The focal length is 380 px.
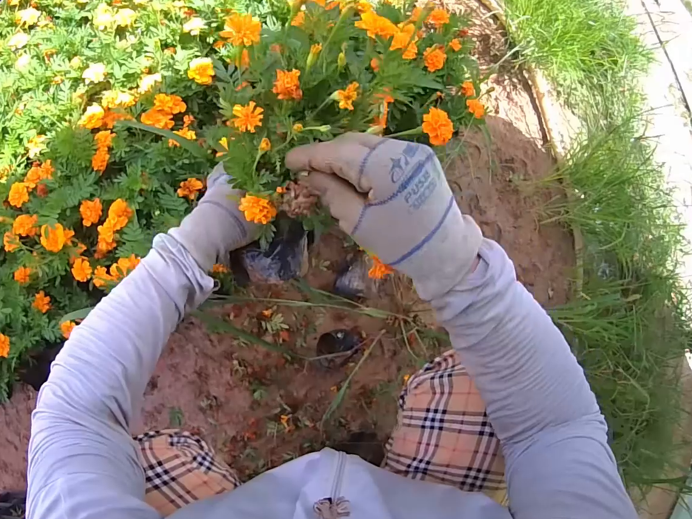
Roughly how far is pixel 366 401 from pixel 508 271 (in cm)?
50.4

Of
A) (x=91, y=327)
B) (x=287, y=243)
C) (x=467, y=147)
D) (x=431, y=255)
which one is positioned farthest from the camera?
(x=467, y=147)

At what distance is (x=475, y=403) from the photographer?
1.108 ft

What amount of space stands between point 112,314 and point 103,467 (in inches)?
5.11

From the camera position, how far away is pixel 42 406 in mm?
214

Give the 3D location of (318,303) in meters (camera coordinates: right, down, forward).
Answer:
(-0.049, 0.079, 0.675)

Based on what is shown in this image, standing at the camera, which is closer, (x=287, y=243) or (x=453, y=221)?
(x=453, y=221)

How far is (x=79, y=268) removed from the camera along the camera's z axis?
1.353 ft

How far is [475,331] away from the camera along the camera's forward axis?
0.250 m

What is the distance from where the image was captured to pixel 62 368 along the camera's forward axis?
0.235m

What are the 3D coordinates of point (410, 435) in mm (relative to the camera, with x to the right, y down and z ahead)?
(77, 192, 377)

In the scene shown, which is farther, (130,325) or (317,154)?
(130,325)

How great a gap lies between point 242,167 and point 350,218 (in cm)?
9.9

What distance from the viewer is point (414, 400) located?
0.390 metres

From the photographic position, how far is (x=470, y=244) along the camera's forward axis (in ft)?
0.761

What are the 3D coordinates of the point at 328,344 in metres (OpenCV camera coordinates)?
(-0.028, 0.146, 0.638)

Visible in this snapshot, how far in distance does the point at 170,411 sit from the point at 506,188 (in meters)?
0.859

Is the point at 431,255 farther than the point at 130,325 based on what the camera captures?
No

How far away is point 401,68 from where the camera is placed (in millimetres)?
464

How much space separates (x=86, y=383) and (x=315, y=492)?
0.207 m

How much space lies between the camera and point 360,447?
62.2 centimetres

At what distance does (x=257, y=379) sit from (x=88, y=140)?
1.595 feet

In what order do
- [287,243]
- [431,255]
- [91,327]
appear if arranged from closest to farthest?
[431,255] < [91,327] < [287,243]
